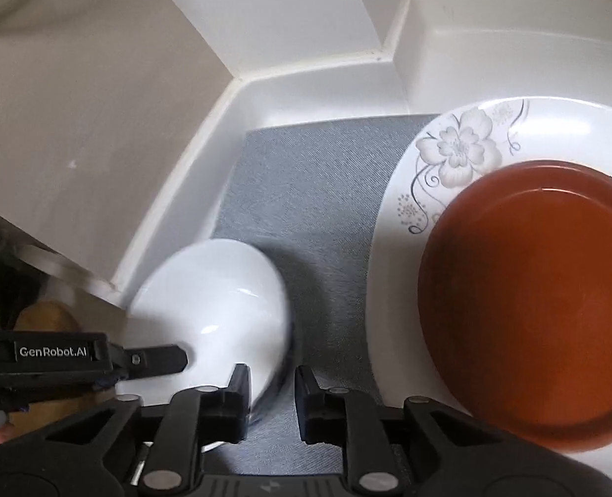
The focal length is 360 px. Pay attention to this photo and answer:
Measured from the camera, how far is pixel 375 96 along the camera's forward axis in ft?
0.921

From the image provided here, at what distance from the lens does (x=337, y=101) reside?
29.5 centimetres

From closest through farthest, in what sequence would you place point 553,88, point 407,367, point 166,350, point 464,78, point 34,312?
point 407,367 < point 166,350 < point 553,88 < point 464,78 < point 34,312

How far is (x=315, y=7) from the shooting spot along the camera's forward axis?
0.764 feet

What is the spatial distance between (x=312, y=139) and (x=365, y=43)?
9.1cm

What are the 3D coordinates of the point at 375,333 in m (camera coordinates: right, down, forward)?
(0.033, 0.039, 0.167)

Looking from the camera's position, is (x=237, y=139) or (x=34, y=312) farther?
(x=34, y=312)

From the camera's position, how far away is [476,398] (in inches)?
5.56

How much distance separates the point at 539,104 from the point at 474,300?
0.132 meters

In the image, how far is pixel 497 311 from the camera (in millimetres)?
165

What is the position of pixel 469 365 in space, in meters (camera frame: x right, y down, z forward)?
(0.077, 0.052, 0.153)

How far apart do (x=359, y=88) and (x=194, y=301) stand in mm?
210

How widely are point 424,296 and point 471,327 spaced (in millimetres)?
29

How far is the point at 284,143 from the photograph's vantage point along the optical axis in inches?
11.76

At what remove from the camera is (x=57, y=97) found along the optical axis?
18.4 cm

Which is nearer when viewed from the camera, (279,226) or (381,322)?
(381,322)

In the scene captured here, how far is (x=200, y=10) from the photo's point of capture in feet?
0.831

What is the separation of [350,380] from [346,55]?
0.784 ft

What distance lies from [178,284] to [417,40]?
0.981ft

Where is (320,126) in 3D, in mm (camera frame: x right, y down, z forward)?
(13, -101, 293)

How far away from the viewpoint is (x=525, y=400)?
0.440 ft

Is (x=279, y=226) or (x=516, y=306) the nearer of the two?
(x=516, y=306)

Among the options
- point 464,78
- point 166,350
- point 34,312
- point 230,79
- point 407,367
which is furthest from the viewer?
point 34,312
